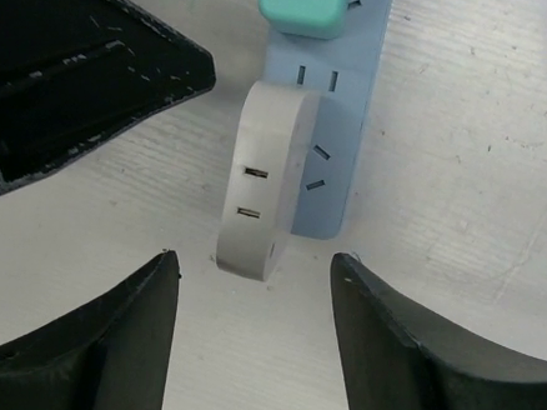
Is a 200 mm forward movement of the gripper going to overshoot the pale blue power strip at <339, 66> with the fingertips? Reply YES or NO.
YES
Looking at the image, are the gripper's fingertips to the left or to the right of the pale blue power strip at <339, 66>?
Left
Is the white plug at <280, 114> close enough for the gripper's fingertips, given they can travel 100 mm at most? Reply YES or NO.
YES
